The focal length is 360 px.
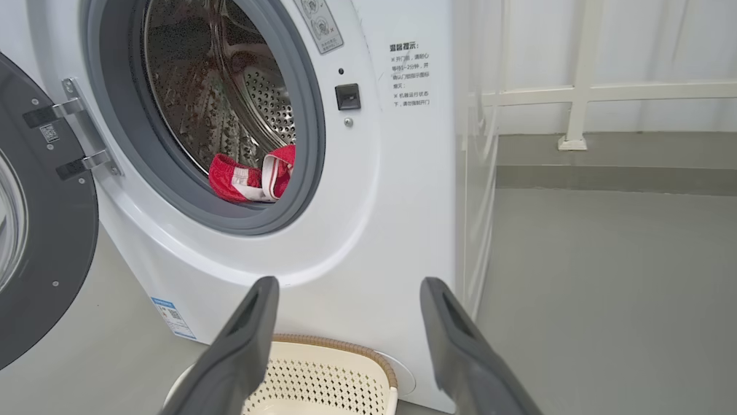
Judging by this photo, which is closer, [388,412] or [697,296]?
[388,412]

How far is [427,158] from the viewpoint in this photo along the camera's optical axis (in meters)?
0.315

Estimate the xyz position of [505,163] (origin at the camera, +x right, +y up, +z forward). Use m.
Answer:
(0.367, 0.115, 1.012)

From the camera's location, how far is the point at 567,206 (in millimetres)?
940

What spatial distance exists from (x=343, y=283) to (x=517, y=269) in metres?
0.481

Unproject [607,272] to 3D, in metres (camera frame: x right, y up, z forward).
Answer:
(0.462, -0.127, 0.723)

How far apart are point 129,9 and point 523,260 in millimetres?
804

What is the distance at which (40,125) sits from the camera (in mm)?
415

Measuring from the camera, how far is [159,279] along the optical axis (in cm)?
60.4

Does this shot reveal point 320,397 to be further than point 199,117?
No

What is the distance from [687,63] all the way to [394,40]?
1021 millimetres

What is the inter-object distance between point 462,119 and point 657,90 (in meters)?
0.925

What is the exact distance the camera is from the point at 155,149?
1.632ft

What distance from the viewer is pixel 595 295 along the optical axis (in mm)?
680

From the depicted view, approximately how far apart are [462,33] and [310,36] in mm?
127

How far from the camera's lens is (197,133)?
23.54 inches

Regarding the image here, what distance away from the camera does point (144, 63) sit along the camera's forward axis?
18.88 inches

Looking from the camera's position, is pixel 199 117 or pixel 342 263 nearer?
pixel 342 263

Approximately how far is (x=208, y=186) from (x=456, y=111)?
403 millimetres

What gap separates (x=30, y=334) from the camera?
17.00 inches

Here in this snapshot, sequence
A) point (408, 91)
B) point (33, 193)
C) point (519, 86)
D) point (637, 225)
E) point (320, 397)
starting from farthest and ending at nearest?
point (519, 86), point (637, 225), point (320, 397), point (33, 193), point (408, 91)

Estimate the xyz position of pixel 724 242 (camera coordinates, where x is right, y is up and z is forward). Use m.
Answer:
(0.708, -0.070, 0.747)

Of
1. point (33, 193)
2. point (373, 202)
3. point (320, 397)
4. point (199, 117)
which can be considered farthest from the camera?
point (199, 117)
